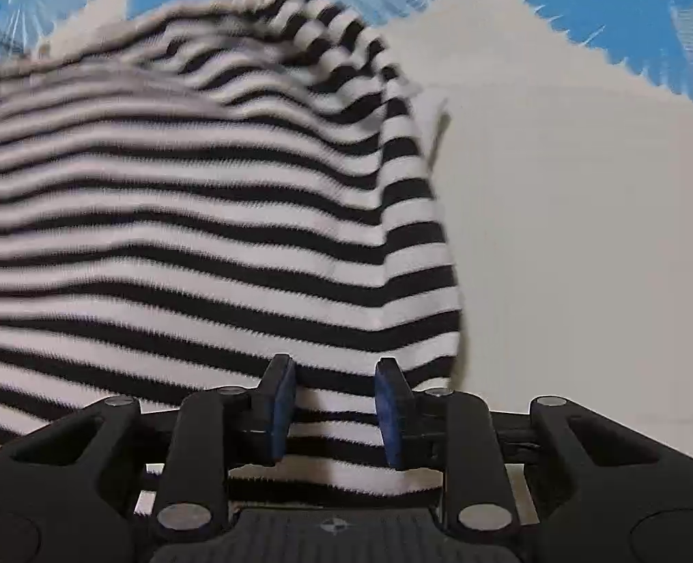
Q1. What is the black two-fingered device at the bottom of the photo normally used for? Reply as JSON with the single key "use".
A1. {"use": "gripping and picking up objects"}

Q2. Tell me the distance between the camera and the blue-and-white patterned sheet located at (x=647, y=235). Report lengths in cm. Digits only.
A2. 20.8

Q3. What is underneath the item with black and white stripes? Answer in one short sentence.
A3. A pale surface with blue patches is underneath the striped item.

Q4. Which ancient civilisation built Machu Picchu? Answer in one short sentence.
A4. The Inca built Machu Picchu.

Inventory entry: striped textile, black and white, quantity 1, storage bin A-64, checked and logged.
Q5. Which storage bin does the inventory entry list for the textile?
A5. Bin A-64

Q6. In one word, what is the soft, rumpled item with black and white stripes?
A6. Cloth

